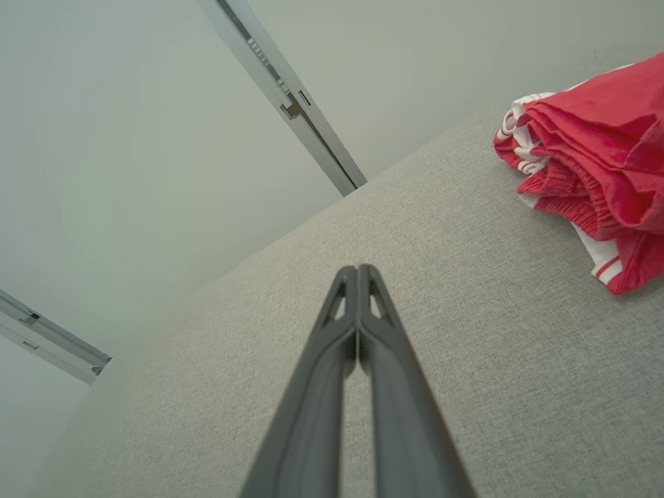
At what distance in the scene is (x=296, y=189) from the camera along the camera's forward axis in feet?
2.75

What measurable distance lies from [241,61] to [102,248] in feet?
2.01

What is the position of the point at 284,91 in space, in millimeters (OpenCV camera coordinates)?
(-98, -333, 720)

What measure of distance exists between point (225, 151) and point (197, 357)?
510 millimetres

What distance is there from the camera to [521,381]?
0.636 ft

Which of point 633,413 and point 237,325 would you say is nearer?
point 633,413

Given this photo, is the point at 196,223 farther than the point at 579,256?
Yes

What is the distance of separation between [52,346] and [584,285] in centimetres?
127.9

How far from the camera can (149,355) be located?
54.6 centimetres

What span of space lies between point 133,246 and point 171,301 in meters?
0.20

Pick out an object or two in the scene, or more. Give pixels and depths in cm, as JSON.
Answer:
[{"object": "garment", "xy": [657, 138], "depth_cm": 14.5}]

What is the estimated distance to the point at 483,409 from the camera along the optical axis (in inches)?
7.76

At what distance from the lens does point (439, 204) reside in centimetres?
34.5

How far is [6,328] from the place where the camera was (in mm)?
923

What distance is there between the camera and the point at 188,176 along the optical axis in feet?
2.68

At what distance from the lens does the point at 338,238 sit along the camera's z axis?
42.6 cm

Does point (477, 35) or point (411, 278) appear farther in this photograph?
point (477, 35)

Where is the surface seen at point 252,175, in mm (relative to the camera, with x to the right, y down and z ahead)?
(-187, -175, 817)
